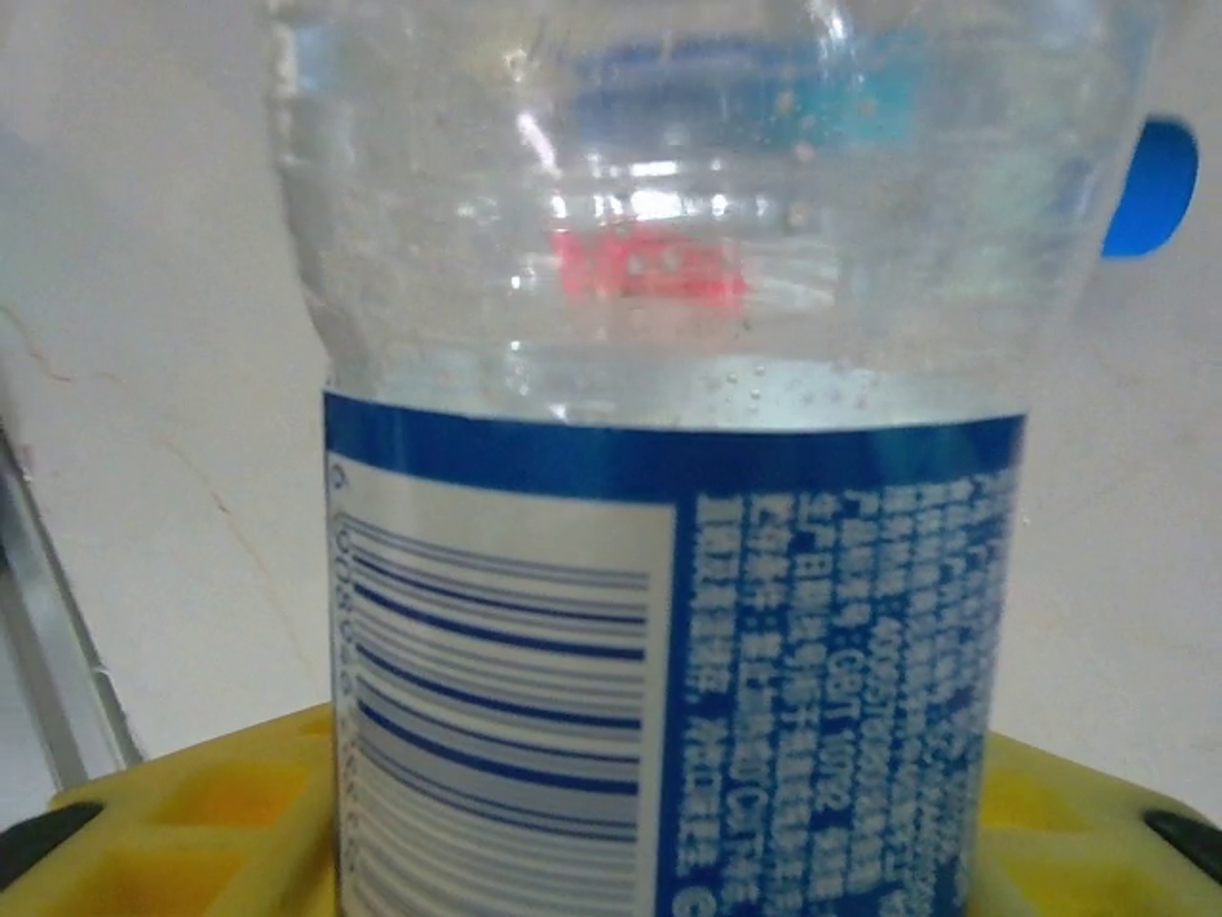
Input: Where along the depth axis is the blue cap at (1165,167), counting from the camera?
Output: Estimated at 156 millimetres.
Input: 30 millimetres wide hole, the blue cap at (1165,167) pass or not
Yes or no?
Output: Yes.
